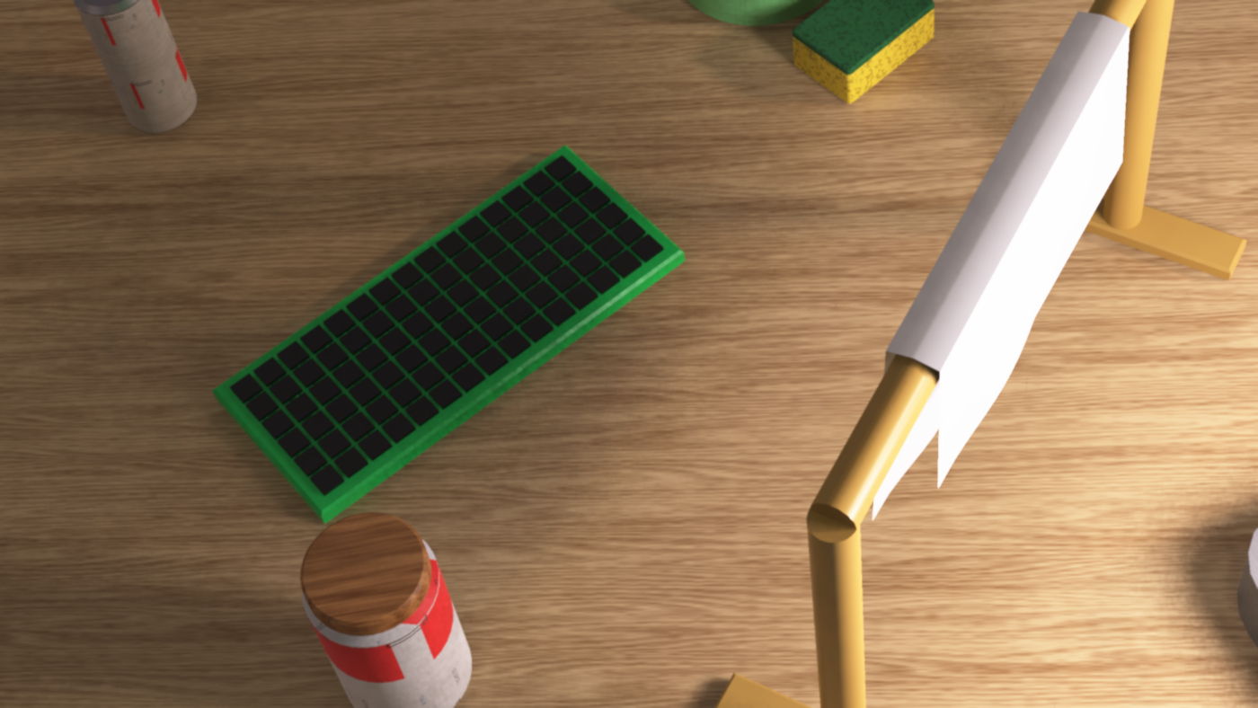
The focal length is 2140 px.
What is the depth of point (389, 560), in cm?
119.0
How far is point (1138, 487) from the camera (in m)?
1.322
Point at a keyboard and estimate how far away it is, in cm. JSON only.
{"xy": [446, 331], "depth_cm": 142.3}
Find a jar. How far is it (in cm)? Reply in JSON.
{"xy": [385, 615], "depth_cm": 117.2}
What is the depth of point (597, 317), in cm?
142.5
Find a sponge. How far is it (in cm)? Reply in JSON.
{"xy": [860, 41], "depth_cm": 149.9}
